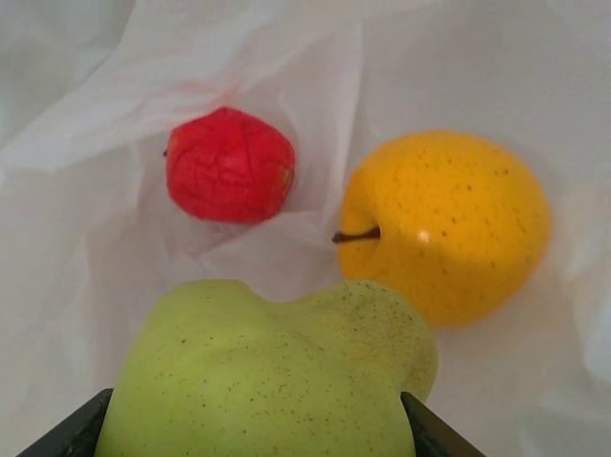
Is the claim 'the red fruit at (230, 165) is nearer the camera than the green fruit at (252, 416)' false? yes
If a caption for this image read 'the red fruit at (230, 165) is on the right, the orange fruit at (449, 218) is on the left', would the caption contain an error? yes
If a gradient fades the image to black at its top edge, which of the green fruit at (252, 416) or the orange fruit at (449, 218) would be dimmed more? the orange fruit
A tight bounding box around the green fruit at (252, 416) must grow to also include the orange fruit at (449, 218). Which side edge has to be pushed outward, the left or right one? right
